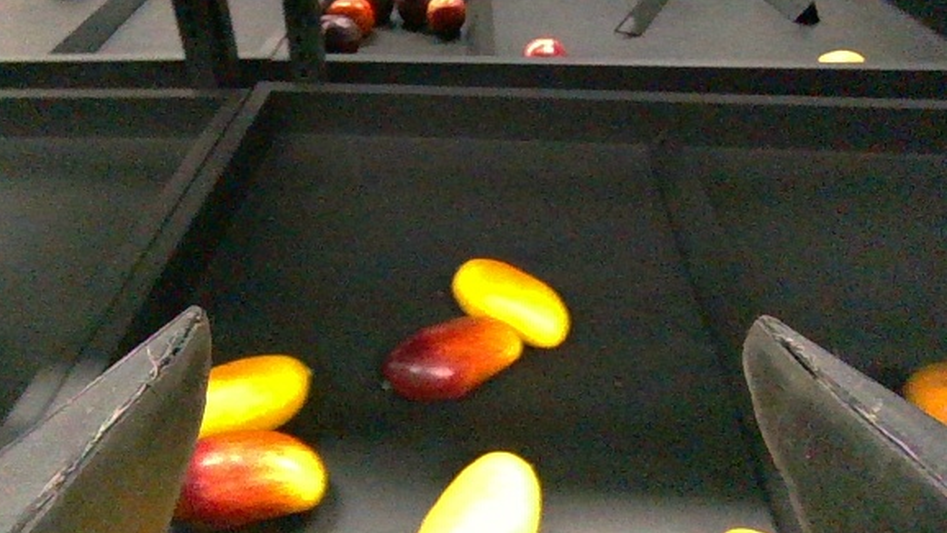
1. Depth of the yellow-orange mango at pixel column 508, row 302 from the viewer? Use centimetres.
60.2
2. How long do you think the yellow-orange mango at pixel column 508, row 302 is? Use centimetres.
12.0
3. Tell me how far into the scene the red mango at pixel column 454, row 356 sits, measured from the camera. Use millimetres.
541
